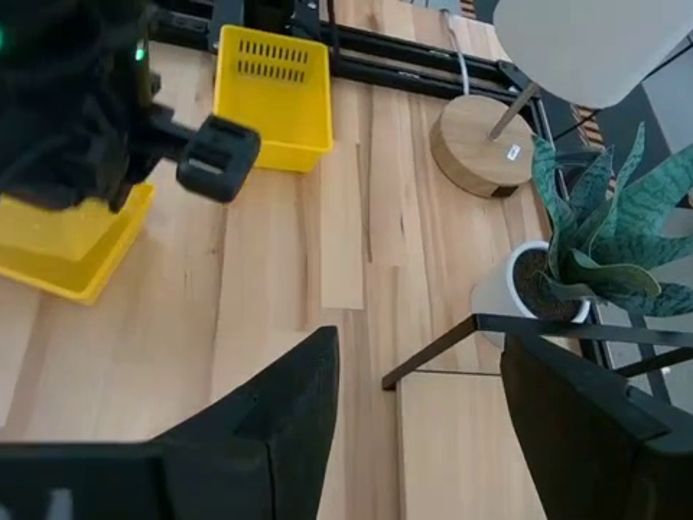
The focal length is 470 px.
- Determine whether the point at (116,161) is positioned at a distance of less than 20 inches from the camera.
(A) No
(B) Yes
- (B)
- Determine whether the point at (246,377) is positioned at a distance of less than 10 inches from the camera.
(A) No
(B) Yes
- (A)
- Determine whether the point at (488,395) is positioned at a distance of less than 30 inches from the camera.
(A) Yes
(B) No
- (A)
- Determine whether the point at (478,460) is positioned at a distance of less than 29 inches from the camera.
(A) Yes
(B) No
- (A)
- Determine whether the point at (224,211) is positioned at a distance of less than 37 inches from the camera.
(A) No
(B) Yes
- (B)
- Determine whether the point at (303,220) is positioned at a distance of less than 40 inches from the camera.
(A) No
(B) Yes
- (B)
